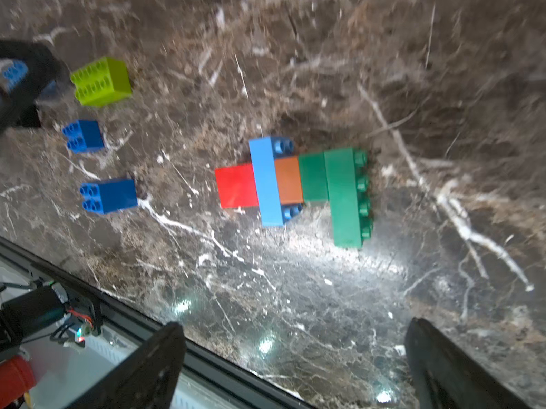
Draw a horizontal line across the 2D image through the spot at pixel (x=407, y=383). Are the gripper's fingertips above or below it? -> above
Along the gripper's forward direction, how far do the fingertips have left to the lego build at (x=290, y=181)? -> 9.7 cm
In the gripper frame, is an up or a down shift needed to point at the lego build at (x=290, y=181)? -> up
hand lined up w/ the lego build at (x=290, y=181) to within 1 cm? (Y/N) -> N
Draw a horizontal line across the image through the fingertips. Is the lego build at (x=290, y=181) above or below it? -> above
